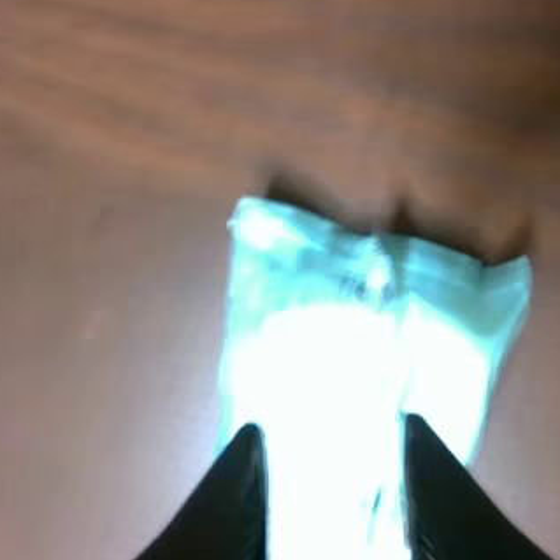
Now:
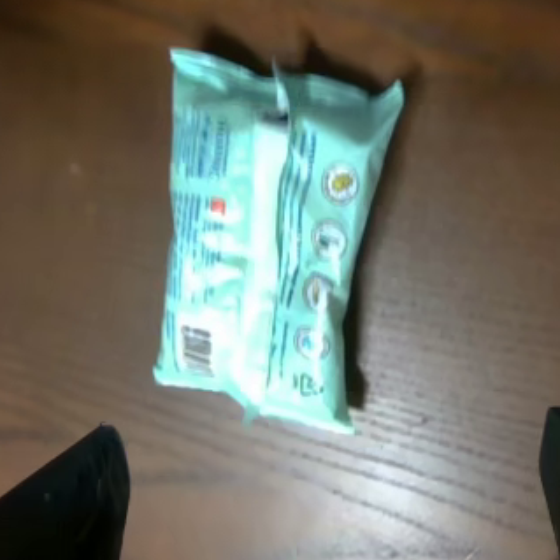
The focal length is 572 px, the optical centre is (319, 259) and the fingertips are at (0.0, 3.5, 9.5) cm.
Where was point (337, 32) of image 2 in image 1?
[440, 181]
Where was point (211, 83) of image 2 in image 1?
[292, 247]
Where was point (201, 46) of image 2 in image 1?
[267, 190]
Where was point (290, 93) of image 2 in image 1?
[394, 269]
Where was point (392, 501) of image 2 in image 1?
out of view
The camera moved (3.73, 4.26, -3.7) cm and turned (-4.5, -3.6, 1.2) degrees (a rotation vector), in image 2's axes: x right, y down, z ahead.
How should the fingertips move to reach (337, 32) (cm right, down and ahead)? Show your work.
In image 1: (440, 181)
Lens distortion: small
With the camera's turn undone = (440, 181) rotated by (4.5, 3.6, -1.2) degrees = (478, 130)
Parallax in x = 478 - 337 = 141 px
Pixels from centre = 478 - 319 = 159 px
Depth = (focal length * move right - pixels from centre * move ahead) / parallax = (572 * 3.73 - 159 * (-3.7)) / 141 = (2133.56 - (-588.3)) / 141 = 2721.86 / 141 = 19.3 cm
Right of the camera = (x - centre x) * depth / focal length = (337 - 319) * 19.3 / 572 = 0.6 cm
Down from the camera = (y - centre y) * depth / focal length = (32 - 259) * 19.3 / 572 = -7.7 cm
From the fingertips = (right, down, depth) - fingertips = (0.6, -7.7, 19.3) - (0.0, 3.5, 9.5) = (0.6, -11.2, 9.8) cm
Between the fingers? no
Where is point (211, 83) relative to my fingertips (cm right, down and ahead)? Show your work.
In image 1: (292, 247)
Lens distortion: small
With the camera's turn undone = (292, 247) rotated by (4.5, 3.6, -1.2) degrees = (327, 202)
Parallax in y = 202 - 83 = 119 px
Pixels from centre = 202 - 259 = -57 px
Depth = (focal length * move down - pixels from centre * move ahead) / parallax = (572 * 4.26 - (-57) * (-3.7)) / 119 = (2436.72 - 210.9) / 119 = 2225.82 / 119 = 18.7 cm
Right of the camera = (x - centre x) * depth / focal length = (211 - 319) * 18.7 / 572 = -3.5 cm
Down from the camera = (y - centre y) * depth / focal length = (83 - 259) * 18.7 / 572 = -5.8 cm
From the fingertips = (right, down, depth) - fingertips = (-3.5, -5.8, 18.7) - (0.0, 3.5, 9.5) = (-3.5, -9.3, 9.2) cm
Between the fingers? no
